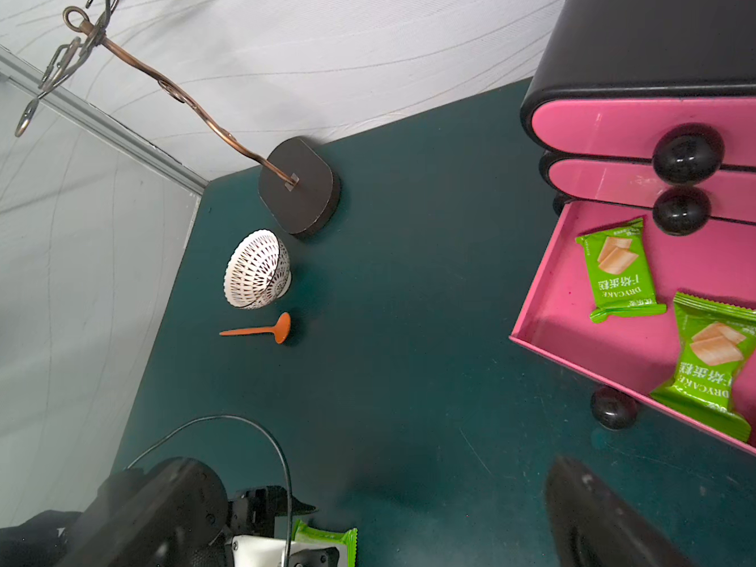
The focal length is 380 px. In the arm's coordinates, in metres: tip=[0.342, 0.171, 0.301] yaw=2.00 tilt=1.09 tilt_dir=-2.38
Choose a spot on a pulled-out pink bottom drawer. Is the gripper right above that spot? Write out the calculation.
Pulled-out pink bottom drawer: at (752, 274)
Going straight down, the gripper lands at: (558, 503)
Offset right in the image ≈ 0.171 m
Offset up in the image ≈ 0.140 m
Image right, in the arm's axes = (cos(yaw), sin(yaw)) = (cos(2.00), sin(2.00)) = (-0.416, 0.909)
Image up, in the arm's axes = (-sin(yaw), cos(yaw)) = (-0.909, -0.416)
Move = offset right * image right + offset up * image up = 0.171 * (-0.416, 0.909) + 0.140 * (-0.909, -0.416) = (-0.198, 0.097) m
New position = tip + move = (0.342, 0.171) + (-0.198, 0.097) = (0.144, 0.268) m
Length of the move = sqrt((-0.198)^2 + 0.097^2) = 0.220 m
Lined up (within 0.02 m)? 0.220 >= 0.02, so no
